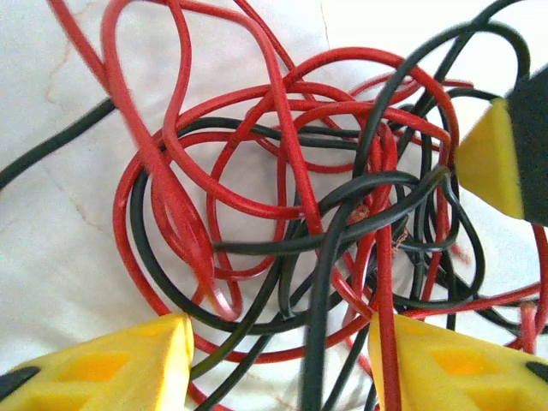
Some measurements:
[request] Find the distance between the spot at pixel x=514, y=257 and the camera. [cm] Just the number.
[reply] 18.3
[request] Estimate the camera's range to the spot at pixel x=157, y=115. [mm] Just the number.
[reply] 113
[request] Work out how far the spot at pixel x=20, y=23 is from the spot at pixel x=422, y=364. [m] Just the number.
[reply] 0.139
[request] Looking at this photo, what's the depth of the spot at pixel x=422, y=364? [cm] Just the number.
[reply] 6.4
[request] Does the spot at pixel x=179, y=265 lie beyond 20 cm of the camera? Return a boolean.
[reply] False
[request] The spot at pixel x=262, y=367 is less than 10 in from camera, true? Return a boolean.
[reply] True
